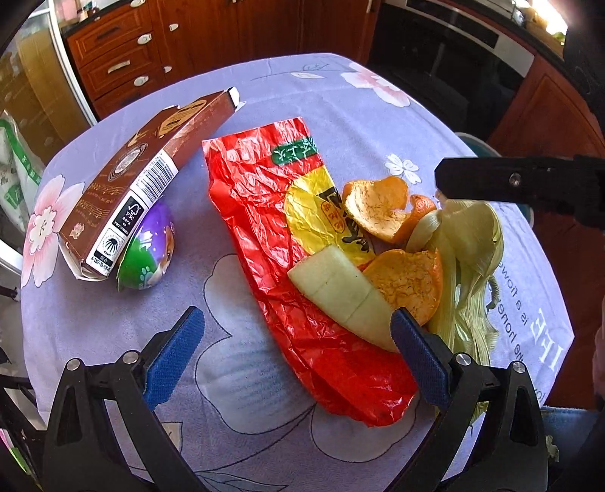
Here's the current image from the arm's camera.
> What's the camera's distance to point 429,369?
6.6 centimetres
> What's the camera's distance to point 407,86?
64.8 centimetres
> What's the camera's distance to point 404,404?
9.2 centimetres
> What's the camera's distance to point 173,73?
81.3 centimetres
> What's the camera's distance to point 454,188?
8.1 centimetres
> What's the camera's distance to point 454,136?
23.8 centimetres
